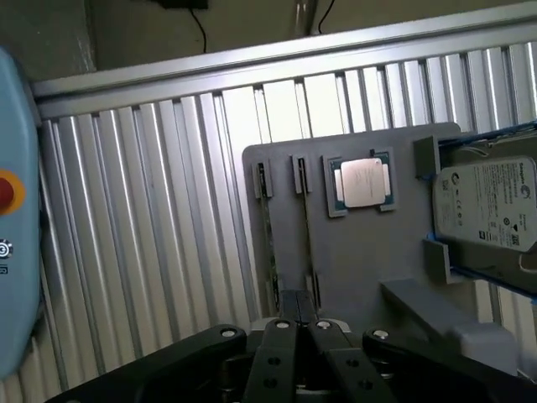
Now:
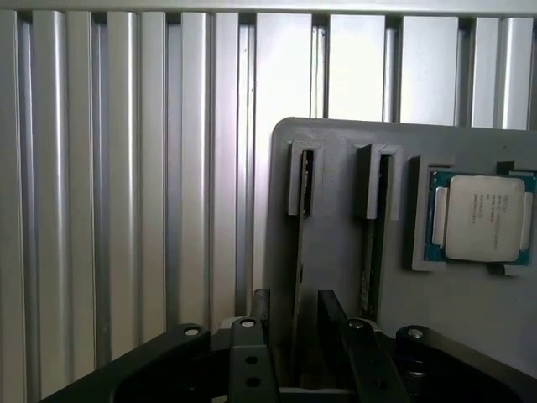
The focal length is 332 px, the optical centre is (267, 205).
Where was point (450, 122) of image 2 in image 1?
[341, 131]
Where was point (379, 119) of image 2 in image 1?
[299, 137]
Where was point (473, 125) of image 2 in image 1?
[354, 131]
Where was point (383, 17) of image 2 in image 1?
[292, 80]
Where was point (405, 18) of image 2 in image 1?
[305, 78]
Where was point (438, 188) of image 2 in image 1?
[335, 170]
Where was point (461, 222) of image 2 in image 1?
[350, 186]
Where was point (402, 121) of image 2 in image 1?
[313, 136]
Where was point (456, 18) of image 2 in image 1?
[332, 74]
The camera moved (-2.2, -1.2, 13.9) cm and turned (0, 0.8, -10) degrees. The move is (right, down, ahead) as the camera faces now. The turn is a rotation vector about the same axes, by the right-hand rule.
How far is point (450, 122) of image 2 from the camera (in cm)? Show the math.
Match in image 1: (341, 131)
Lens distortion: small
With the camera's turn undone = (341, 131) rotated by (0, -0.8, 10) degrees = (348, 145)
Parallax in x = 348 − 450 = -102 px
Pixels from centre = 348 − 267 = 81 px
Depth = (focal length × move right − pixels from centre × move ahead) ÷ parallax = (332 × (-2.2) − 81 × 13.9) ÷ (-102) = (-730.4 − 1125.9) ÷ (-102) = -1856.3 ÷ (-102) = 18.2 cm
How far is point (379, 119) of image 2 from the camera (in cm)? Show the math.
Match in image 1: (299, 137)
Lens distortion: small
With the camera's turn undone = (299, 137) rotated by (0, -0.8, 10) degrees = (306, 143)
Parallax in x = 306 − 379 = -73 px
Pixels from centre = 306 − 267 = 39 px
Depth = (focal length × move right − pixels from centre × move ahead) ÷ parallax = (332 × (-2.2) − 39 × 13.9) ÷ (-73) = (-730.4 − 542.1) ÷ (-73) = -1272.5 ÷ (-73) = 17.4 cm
